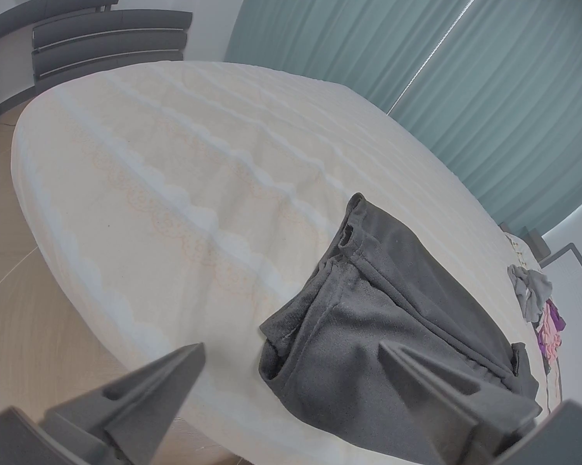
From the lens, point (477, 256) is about 35.4 cm away.
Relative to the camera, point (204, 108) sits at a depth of 22.5 cm.
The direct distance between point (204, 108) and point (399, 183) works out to 33.8 cm.
